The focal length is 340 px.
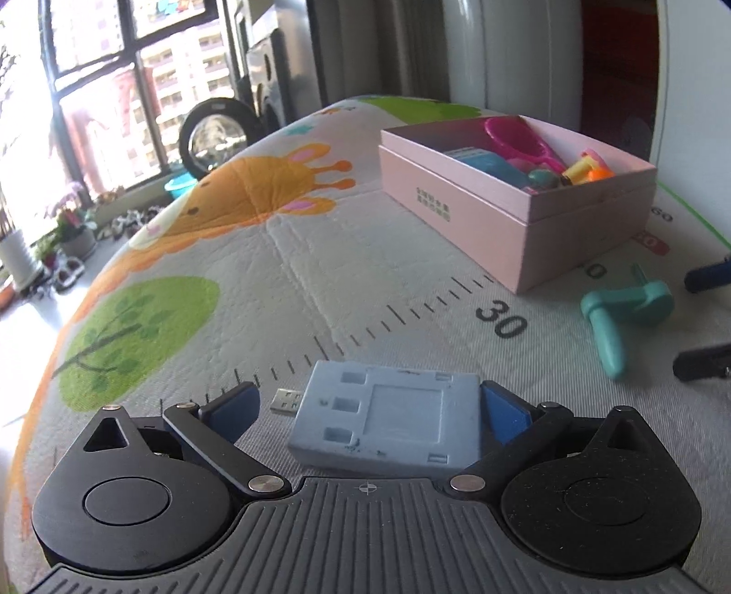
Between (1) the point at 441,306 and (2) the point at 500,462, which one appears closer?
(2) the point at 500,462

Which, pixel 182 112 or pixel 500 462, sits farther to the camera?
pixel 182 112

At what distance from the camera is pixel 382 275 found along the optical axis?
23.4cm

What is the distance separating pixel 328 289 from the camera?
22.8 centimetres

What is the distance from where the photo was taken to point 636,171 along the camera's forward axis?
19.2cm

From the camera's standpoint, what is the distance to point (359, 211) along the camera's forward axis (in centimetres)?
31.3

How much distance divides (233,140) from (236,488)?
68.45 inches

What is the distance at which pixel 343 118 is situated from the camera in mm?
492

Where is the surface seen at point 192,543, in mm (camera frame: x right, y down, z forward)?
(-29, 41, 41)

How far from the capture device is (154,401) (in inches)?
6.55

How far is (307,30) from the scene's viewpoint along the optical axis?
601 mm

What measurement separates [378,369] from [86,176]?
9.060ft

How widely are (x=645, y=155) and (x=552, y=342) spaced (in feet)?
2.810

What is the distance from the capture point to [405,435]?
11.5cm

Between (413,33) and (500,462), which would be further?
(413,33)

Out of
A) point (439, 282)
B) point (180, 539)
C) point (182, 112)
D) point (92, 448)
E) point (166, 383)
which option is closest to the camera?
point (180, 539)

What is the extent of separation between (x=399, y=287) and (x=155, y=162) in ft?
8.336

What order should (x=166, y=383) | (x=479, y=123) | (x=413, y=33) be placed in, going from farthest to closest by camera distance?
1. (x=413, y=33)
2. (x=479, y=123)
3. (x=166, y=383)

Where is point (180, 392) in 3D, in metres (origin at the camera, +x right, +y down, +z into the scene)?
(-0.107, 0.052, 0.171)

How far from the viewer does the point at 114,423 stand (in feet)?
0.251

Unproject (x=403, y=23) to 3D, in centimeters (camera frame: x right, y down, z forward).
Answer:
(8.4, -63.8, 59.7)

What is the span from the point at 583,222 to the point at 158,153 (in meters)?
2.590

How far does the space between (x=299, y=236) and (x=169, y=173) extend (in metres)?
2.206
